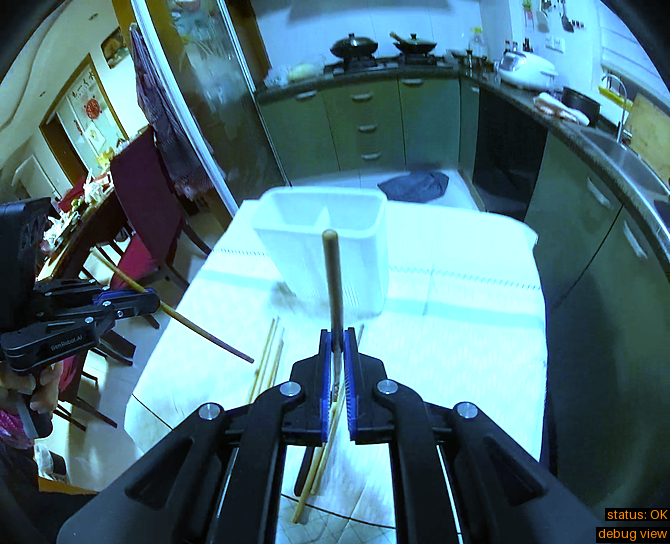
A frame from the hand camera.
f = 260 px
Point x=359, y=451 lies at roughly 24.1 cm from the camera.
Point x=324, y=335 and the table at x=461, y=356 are 23.4 cm apart.
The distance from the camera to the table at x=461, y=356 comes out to 28.0 cm.
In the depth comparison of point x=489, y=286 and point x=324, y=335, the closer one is point x=324, y=335.
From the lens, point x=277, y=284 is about 41.3 cm away.
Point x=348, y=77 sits 118.3 cm from the camera.
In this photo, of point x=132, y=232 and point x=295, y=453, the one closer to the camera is point x=295, y=453.
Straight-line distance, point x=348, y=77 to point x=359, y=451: 166.1 cm.
